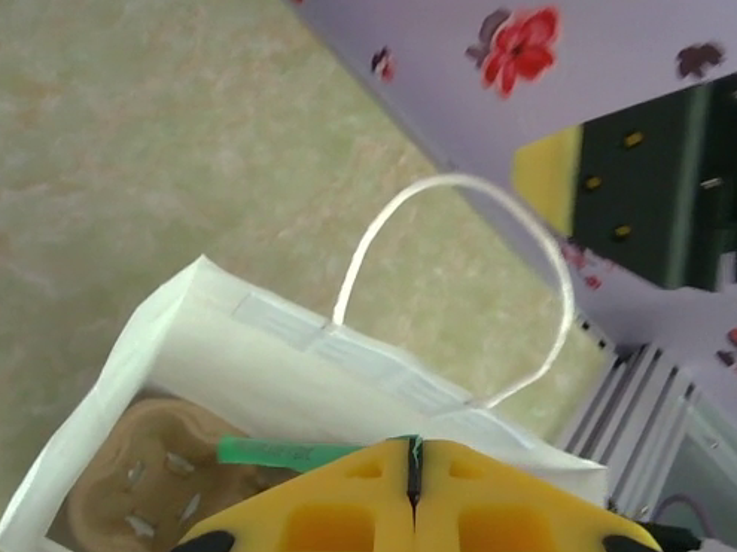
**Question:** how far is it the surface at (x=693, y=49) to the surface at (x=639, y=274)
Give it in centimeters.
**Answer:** 44.2 centimeters

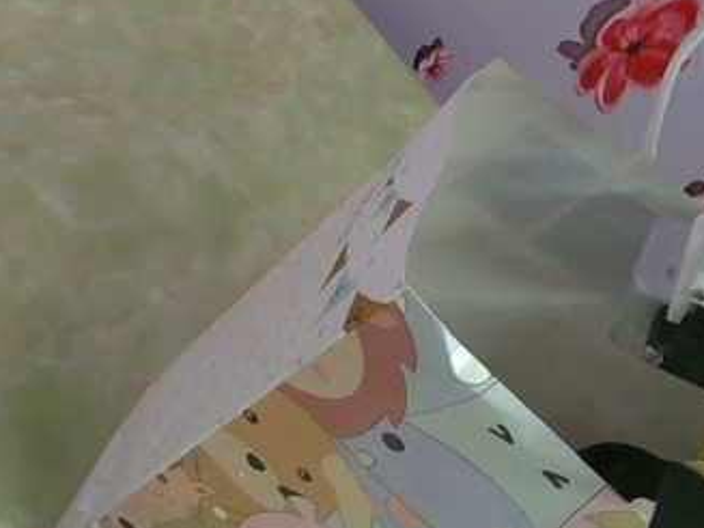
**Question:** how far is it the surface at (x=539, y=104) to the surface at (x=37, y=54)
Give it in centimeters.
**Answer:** 36.5 centimeters

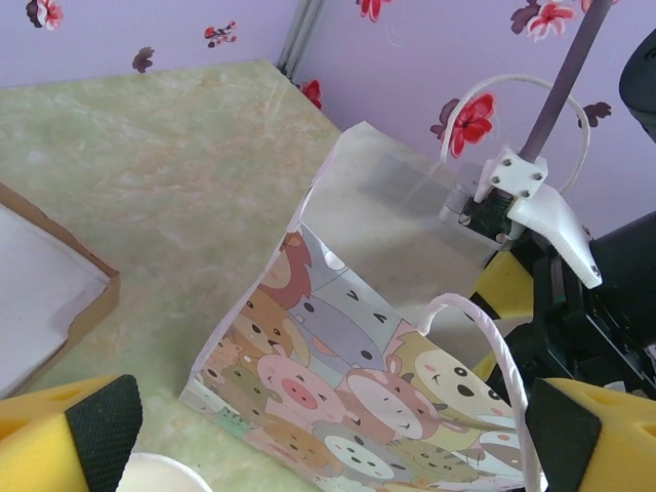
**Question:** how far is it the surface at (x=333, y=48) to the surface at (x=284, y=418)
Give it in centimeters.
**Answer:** 69.4 centimeters

